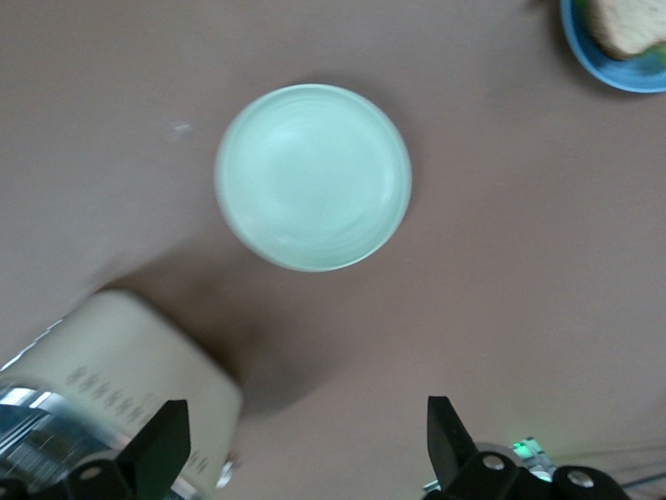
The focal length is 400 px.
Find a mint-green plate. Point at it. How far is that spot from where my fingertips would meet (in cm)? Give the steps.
Where the fingertips would meet: pixel (311, 407), depth ≈ 16.4 cm
Mint-green plate: pixel (313, 172), depth ≈ 43.5 cm
Ahead = object depth − fingertip depth = 43.5 − 16.4 = 27.1 cm
Right of the fingertips ≈ -1.4 cm
Down from the fingertips ≈ -15.1 cm
Total distance = √(ahead² + right² + down²) = √(27.1² + (-1.4)² + (-15.1)²) = 31.1 cm
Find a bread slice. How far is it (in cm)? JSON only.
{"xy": [625, 26], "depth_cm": 35.8}
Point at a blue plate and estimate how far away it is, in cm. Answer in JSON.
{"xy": [641, 73], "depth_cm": 38.6}
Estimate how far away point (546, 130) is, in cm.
42.2
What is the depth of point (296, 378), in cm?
56.4
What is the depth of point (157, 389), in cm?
43.4
